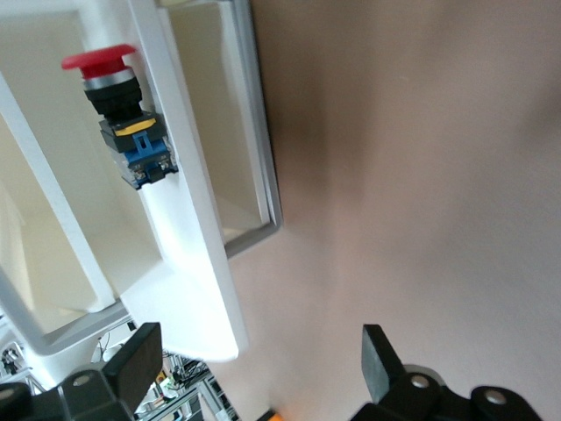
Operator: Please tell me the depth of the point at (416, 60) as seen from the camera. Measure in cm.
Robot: That's 22.3 centimeters.
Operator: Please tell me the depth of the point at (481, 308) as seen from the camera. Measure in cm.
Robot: That's 25.6 centimeters.
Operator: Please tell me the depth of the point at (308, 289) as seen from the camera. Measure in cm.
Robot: That's 46.0 centimeters.
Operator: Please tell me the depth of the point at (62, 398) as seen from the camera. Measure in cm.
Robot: That's 9.7 centimeters.
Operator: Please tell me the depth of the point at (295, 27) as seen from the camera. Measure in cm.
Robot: That's 29.7 centimeters.
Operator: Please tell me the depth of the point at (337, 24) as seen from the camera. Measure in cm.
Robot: That's 26.2 centimeters.
